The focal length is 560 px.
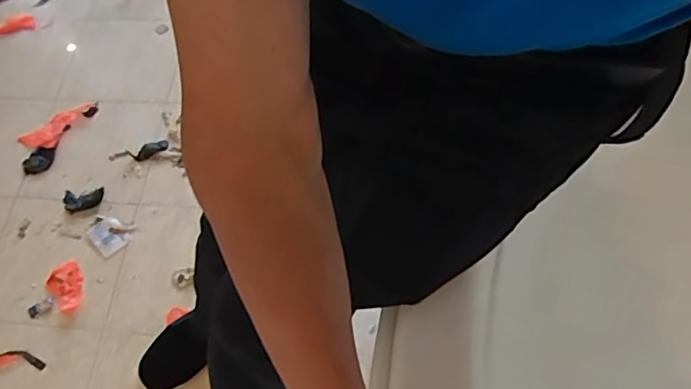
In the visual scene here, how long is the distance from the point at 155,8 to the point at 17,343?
939mm

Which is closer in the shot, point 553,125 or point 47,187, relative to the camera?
point 553,125

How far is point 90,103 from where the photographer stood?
1.33m

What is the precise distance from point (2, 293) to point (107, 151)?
0.40 metres

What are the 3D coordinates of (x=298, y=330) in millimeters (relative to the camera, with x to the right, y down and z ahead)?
(-27, 78, 312)

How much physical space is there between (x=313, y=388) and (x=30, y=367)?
0.90 metres

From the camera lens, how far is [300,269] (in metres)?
0.31

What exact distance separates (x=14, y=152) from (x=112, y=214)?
1.082 ft

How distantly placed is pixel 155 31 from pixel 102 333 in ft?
2.65

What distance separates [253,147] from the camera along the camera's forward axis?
28.5 cm

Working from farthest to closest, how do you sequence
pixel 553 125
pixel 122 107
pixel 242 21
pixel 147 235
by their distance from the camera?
pixel 122 107 > pixel 147 235 > pixel 553 125 > pixel 242 21

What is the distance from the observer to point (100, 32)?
57.38 inches

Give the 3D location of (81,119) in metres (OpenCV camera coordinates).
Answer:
(-0.650, -0.186, 1.303)

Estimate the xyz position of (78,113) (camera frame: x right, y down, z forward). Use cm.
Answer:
(-66.0, -20.1, 131.0)

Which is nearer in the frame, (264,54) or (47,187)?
(264,54)

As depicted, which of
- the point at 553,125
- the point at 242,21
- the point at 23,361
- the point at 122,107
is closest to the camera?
the point at 242,21

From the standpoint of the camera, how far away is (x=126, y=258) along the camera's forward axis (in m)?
1.11

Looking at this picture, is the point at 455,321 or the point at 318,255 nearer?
the point at 318,255

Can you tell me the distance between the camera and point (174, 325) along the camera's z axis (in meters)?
0.99

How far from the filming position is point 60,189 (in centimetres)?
119.4

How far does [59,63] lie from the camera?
1.40 meters

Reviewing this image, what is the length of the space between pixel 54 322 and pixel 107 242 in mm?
196

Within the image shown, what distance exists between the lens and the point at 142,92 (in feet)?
4.39
